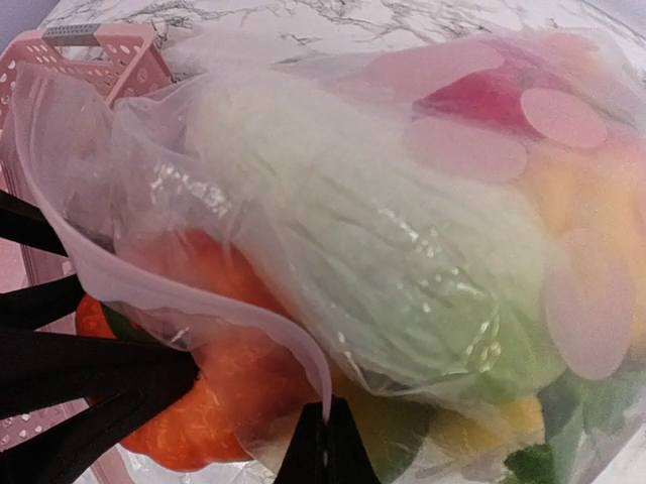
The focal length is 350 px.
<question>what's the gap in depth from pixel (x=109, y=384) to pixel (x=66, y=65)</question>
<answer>0.162 metres</answer>
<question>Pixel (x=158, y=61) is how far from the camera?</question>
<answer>0.176 metres</answer>
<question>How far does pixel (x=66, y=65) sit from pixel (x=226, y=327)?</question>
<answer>0.293 metres</answer>
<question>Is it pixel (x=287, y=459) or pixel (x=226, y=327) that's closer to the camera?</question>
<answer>pixel (x=287, y=459)</answer>
